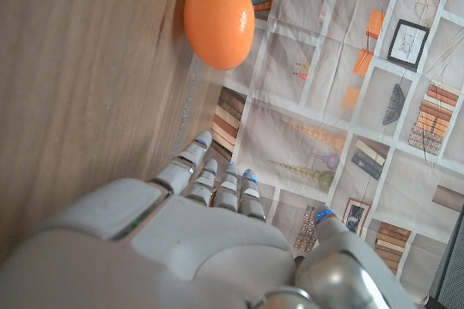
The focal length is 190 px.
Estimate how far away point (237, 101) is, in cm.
54.5
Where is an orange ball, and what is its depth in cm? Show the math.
Location: (218, 20)
Endpoints: (186, 35), (253, 35)
Size in pixels = 253 - 186 = 67 px
True size ≈ 6.6 cm
Depth = focal length × true size / size in pixels = 190 × 6.6 / 67 = 18.7 cm
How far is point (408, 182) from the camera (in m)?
0.591
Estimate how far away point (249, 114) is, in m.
0.550
